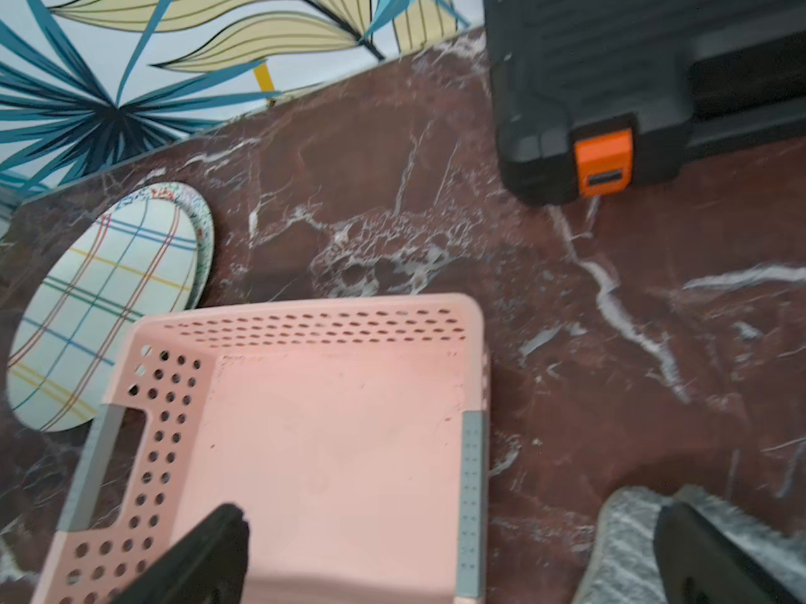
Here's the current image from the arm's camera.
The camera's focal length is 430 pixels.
In end-effector coordinates, the vertical delta from the gripper's pointing axis to the cloth seen at 616,579 is 153 mm down.
To grasp the cloth seen at 616,579, the jaws have to slide right.
The cloth seen at 616,579 lies ahead of the gripper tips, along the gripper axis, by 80 mm.
